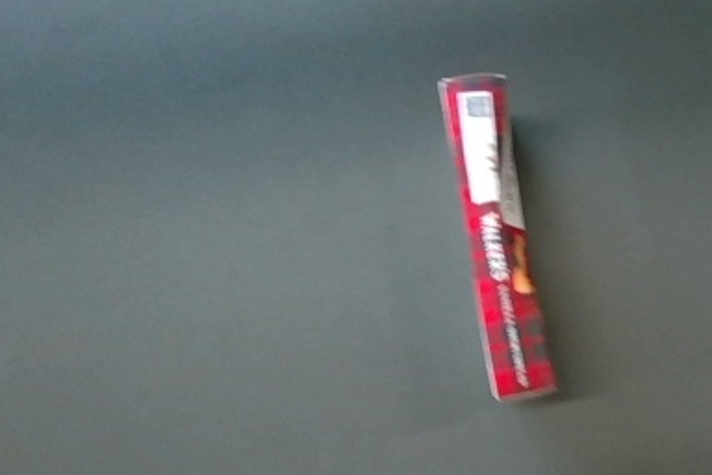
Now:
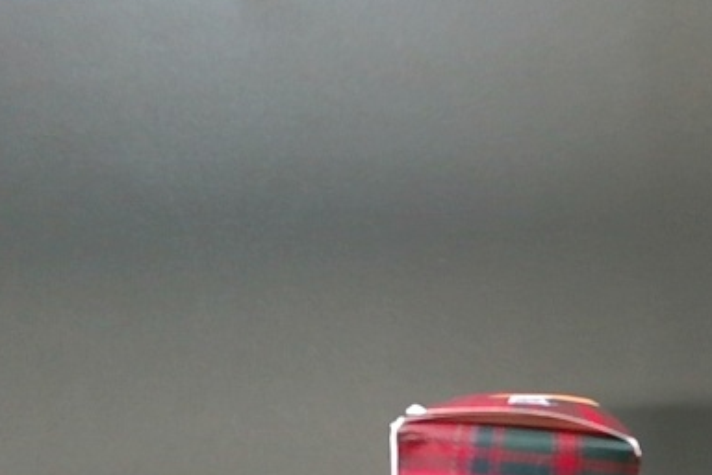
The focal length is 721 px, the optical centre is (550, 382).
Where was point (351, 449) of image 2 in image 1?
[440, 181]
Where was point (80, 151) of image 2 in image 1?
[243, 16]
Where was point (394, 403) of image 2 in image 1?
hidden
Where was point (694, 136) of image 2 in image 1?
out of view
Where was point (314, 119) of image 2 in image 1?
out of view
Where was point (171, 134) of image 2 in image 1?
out of view
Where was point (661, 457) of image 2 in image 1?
[627, 159]
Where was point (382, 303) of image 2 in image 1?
hidden
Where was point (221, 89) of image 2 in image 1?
out of view
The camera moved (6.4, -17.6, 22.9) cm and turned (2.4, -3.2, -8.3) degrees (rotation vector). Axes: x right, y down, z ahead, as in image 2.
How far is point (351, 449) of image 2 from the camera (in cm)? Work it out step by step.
In image 1: (440, 181)
Lens distortion: small
Without the rotation = (440, 181) rotated by (-2.4, 3.2, 8.3) degrees = (509, 204)
Parallax in y = 204 - 449 = -245 px
Pixels from centre = 204 - 382 = -178 px
Depth = (focal length · move down - pixels from centre · move ahead) / parallax = (721 · (-17.6) - (-178) · 22.9) / (-245) = (-12689.6 - (-4076.2)) / (-245) = -8613.4 / (-245) = 35.2 cm
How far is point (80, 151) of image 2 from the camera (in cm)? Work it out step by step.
In image 1: (243, 16)
Lens distortion: small
Without the rotation = (243, 16) rotated by (-2.4, 3.2, 8.3) degrees = (346, 24)
Parallax in x = 346 - 80 = 266 px
Pixels from centre = 346 - 550 = -204 px
Depth = (focal length · move right - pixels from centre · move ahead) / parallax = (721 · 6.4 - (-204) · 22.9) / 266 = (4614.4 - (-4671.6)) / 266 = 9286 / 266 = 34.9 cm
